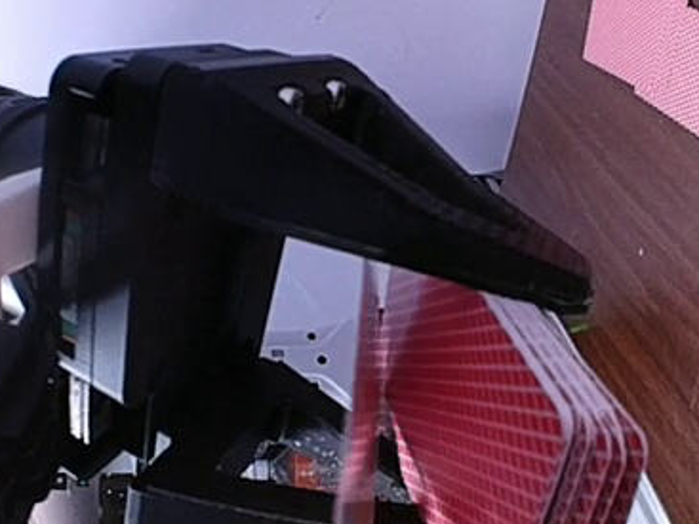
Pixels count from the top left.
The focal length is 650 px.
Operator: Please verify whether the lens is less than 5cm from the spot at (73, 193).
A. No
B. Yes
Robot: A
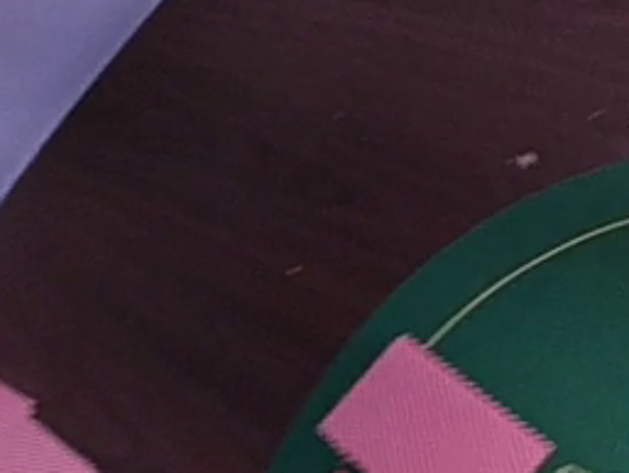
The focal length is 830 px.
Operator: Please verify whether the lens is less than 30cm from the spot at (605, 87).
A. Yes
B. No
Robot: B
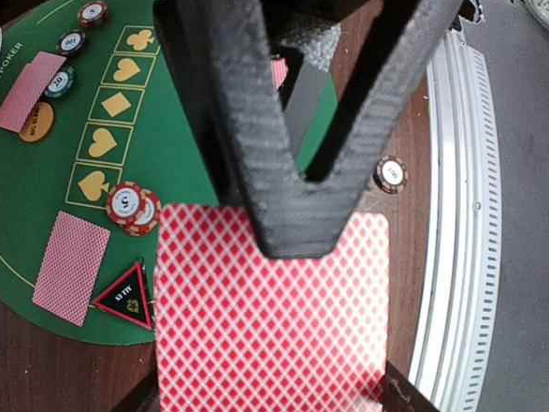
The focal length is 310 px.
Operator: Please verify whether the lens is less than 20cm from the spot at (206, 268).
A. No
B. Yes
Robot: B
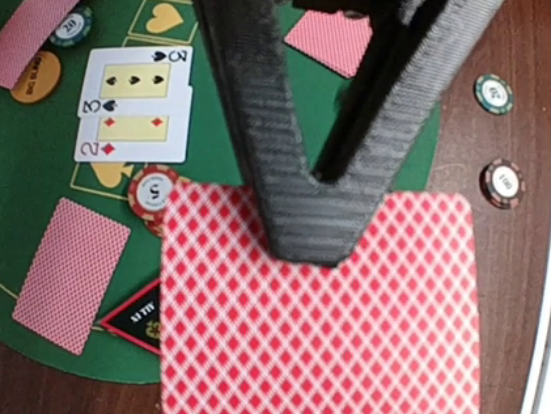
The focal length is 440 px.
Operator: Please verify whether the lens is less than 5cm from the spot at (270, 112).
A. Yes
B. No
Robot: B
